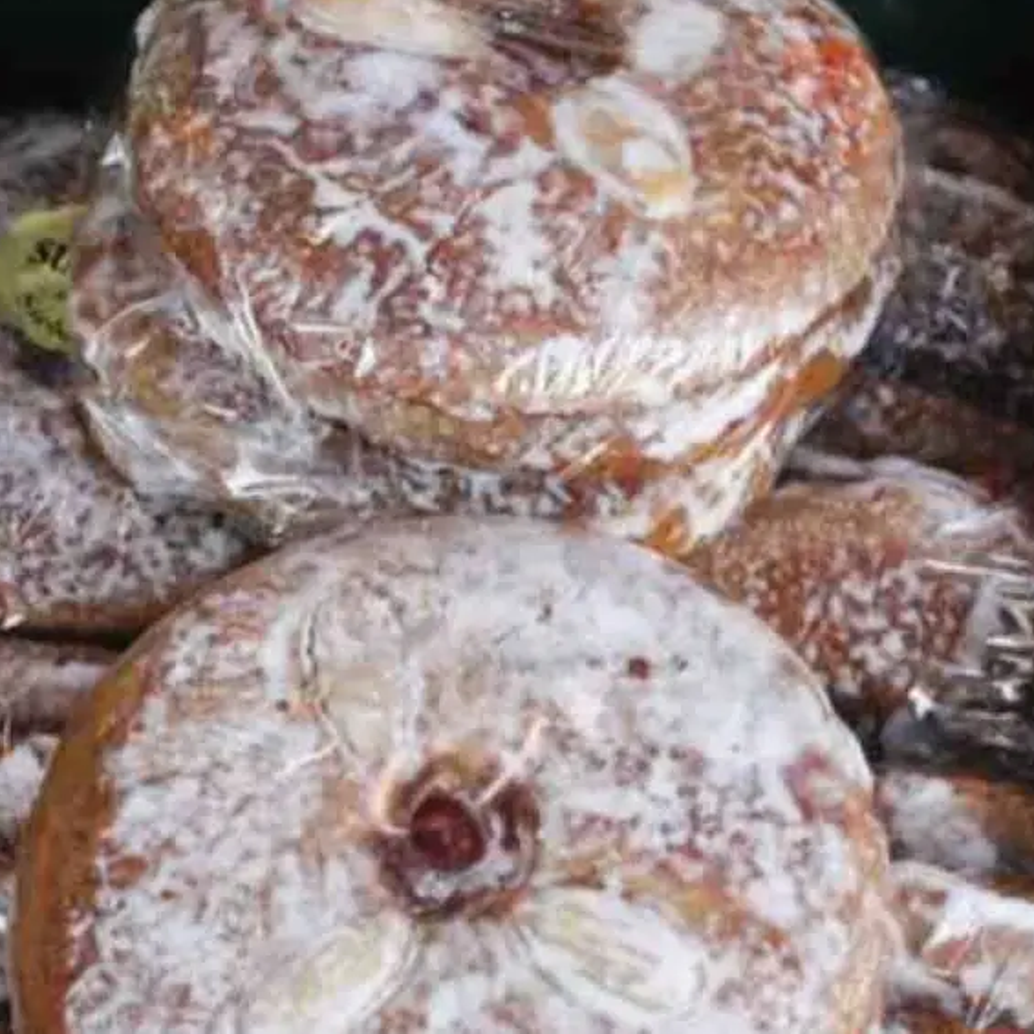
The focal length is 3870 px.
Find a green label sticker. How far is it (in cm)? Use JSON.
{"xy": [35, 279], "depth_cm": 51.3}
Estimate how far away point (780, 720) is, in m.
0.444
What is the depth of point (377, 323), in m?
0.455
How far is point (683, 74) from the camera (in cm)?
47.3
